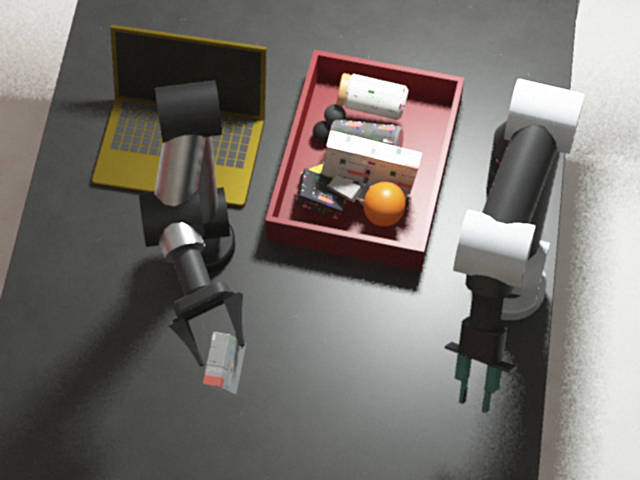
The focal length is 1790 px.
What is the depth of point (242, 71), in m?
3.436
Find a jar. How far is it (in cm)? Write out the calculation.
Position in the image: (372, 96)
Edge pixels: (339, 88), (404, 104)
Size in the image = sqrt((404 - 339)**2 + (104 - 88)**2) = 67 px
Real size ~ 12.8 cm
Depth = focal length * real size / size in the image = 1790 * 12.8 / 67 = 342.0 cm
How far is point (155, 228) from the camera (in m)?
2.966
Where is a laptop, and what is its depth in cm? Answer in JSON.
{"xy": [172, 66], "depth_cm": 345.8}
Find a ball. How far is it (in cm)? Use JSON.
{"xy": [321, 131], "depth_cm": 347.1}
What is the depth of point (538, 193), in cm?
298.0
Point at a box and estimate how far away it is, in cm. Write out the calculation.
Position in the image: (370, 162)
Edge pixels: (326, 152), (416, 174)
Size in the image = sqrt((416 - 326)**2 + (174 - 152)**2) = 93 px
Real size ~ 17.3 cm
Depth = focal length * real size / size in the image = 1790 * 17.3 / 93 = 333.0 cm
